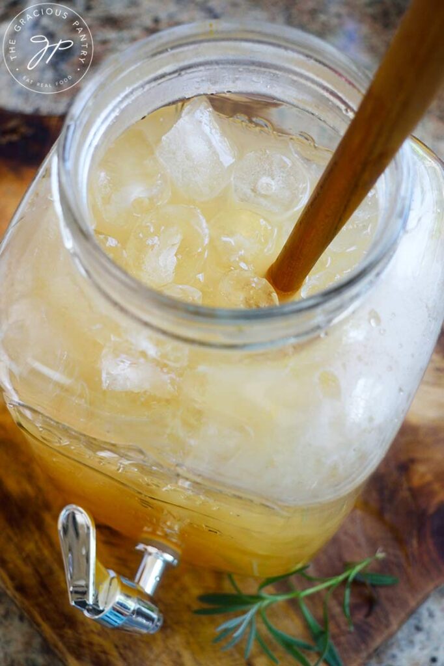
- What width must the gripper clear to close on the jar mouth located at <177, 66> in inches? Roughly is fine.
- Edge to edge, the jar mouth located at <177, 66> spans 4 inches.
- Checking: how far is the jar mouth located at <177, 66> from my camera right now in inches? Roughly is fine.
- The estimated depth of the jar mouth located at <177, 66> from the camera is 15 inches.
- Determine whether the metal spigot located at <106, 583> is narrower than 0.8 inches.
- No.
